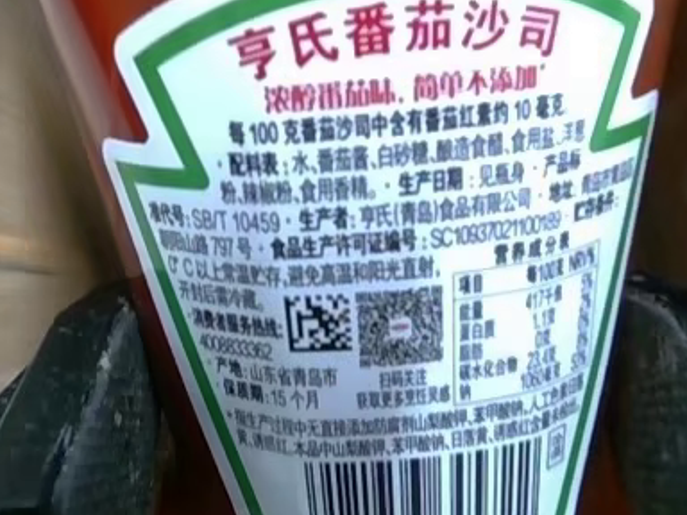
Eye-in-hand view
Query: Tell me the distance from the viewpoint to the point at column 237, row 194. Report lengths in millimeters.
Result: The depth is 60 mm.
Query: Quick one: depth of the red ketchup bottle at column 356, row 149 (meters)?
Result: That's 0.06 m.
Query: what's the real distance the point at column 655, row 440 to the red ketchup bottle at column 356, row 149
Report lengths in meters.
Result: It's about 0.05 m.
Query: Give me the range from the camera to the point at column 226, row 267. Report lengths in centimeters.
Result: Roughly 6 cm.
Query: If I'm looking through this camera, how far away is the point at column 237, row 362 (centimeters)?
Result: It's 7 cm away.
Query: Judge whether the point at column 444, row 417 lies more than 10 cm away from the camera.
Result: no
